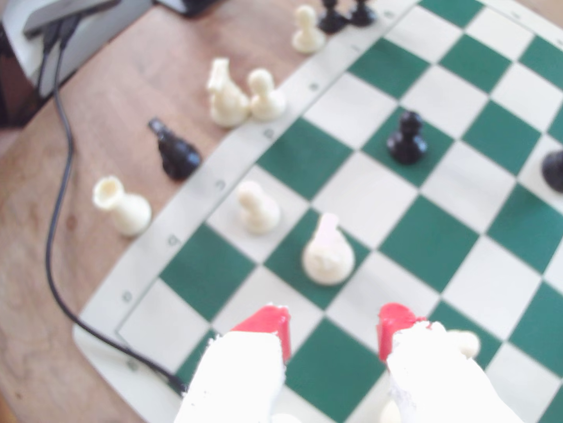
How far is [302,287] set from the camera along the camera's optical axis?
0.662 feet

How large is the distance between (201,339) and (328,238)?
71 millimetres

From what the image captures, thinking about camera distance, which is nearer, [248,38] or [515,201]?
[515,201]

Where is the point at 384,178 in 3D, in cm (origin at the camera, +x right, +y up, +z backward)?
(4.6, 1.5, -21.2)

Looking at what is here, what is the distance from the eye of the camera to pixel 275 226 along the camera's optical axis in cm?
21.2

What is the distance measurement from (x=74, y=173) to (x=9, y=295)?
81 millimetres

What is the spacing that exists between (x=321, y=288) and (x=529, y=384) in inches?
4.01

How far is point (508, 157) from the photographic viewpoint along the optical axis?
0.677ft

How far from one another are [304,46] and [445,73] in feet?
0.243

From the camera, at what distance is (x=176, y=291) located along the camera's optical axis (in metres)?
0.209

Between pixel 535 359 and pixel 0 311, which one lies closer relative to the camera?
pixel 535 359

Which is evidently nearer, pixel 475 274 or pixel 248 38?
pixel 475 274

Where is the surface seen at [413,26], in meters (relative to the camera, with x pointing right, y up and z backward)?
(0.069, 0.101, -0.237)

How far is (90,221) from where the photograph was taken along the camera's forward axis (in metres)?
0.228

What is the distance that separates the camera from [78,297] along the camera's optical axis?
216 millimetres

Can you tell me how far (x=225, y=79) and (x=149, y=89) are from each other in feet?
0.177

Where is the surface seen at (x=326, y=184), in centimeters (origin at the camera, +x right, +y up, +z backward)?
(2.0, 1.2, -21.5)

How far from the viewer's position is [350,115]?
22.4cm

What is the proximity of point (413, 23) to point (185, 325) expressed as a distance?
193 millimetres

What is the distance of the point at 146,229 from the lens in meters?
0.221

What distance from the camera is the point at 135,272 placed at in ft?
0.706
